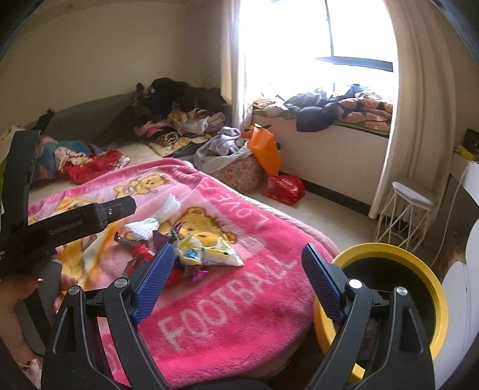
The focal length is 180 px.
When the pink blanket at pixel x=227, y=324 and the yellow bin are compared by distance to the camera, the closer is the pink blanket.
The span of the red plastic bag at pixel x=285, y=188 from edge to edge is 13.7in.
The camera depth at the red plastic bag at pixel x=285, y=188 is 57.6in.
